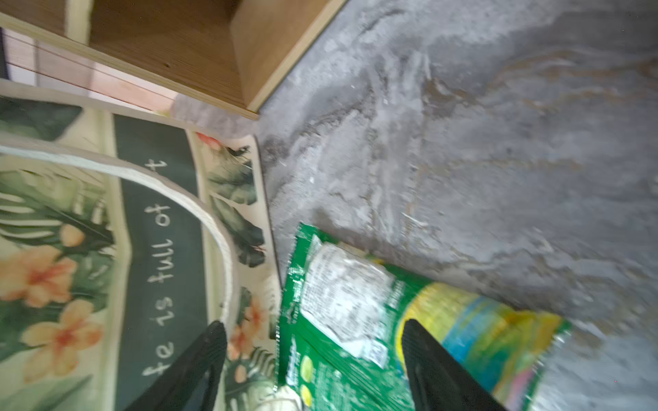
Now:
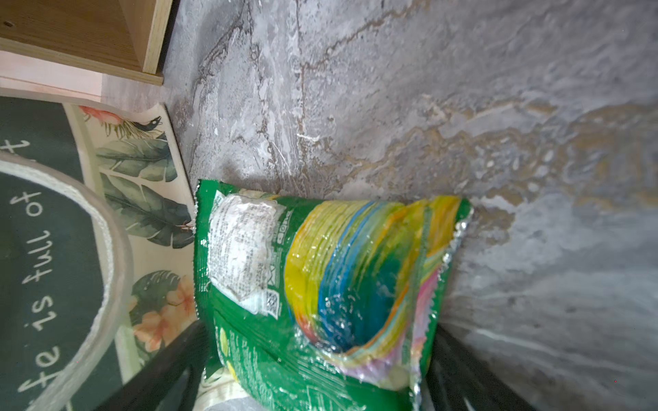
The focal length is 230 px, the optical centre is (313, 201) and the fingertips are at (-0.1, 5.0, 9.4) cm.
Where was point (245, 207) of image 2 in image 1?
[351, 263]
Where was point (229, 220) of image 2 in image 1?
[333, 269]
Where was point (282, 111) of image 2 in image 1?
[391, 190]
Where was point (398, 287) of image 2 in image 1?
[502, 371]
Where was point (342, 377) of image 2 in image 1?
out of view
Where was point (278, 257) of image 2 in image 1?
[389, 318]
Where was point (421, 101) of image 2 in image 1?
[532, 232]
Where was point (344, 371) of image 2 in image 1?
out of view
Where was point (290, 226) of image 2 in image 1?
[403, 296]
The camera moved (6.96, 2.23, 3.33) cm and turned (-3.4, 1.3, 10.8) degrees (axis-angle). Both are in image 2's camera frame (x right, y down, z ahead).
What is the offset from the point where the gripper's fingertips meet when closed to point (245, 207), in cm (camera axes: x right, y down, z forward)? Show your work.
In image 1: (351, 263)
Lens distortion: small
Corrected for the turn = (351, 263) rotated by (3.4, -1.3, -10.8) degrees = (355, 241)
Shift in x = 355 - 245 = 110 px
Pixels from centre = 355 - 313 = 42 px
Depth = (focal length * move right - pixels from centre * move ahead) / shift = (230 * 6.96 - 42 * 3.33) / 110 = (1600.8 - 139.86) / 110 = 1460.94 / 110 = 13.3 cm
Right of the camera = (x - centre x) * depth / focal length = (245 - 313) * 13.3 / 230 = -3.9 cm
Down from the camera = (y - centre y) * depth / focal length = (207 - 201) * 13.3 / 230 = 0.3 cm
Offset = (right, down, depth) - fingertips = (-3.9, 0.3, 13.3) - (-0.1, 5.0, 9.4) = (-3.8, -4.7, 3.9) cm
Between the fingers? no
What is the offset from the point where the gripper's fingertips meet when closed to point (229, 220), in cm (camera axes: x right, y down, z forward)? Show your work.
In image 1: (333, 269)
Lens distortion: small
Corrected for the turn = (333, 269) rotated by (3.4, -1.3, -10.8) degrees = (338, 250)
Shift in x = 338 - 229 = 109 px
Pixels from centre = 338 - 313 = 25 px
Depth = (focal length * move right - pixels from centre * move ahead) / shift = (230 * 6.96 - 25 * 3.33) / 109 = (1600.8 - 83.25) / 109 = 1517.55 / 109 = 13.9 cm
Right of the camera = (x - centre x) * depth / focal length = (229 - 313) * 13.9 / 230 = -5.1 cm
Down from the camera = (y - centre y) * depth / focal length = (220 - 201) * 13.9 / 230 = 1.1 cm
Offset = (right, down, depth) - fingertips = (-5.1, 1.1, 13.9) - (-0.1, 5.0, 9.4) = (-5.0, -3.9, 4.5) cm
Between the fingers? no
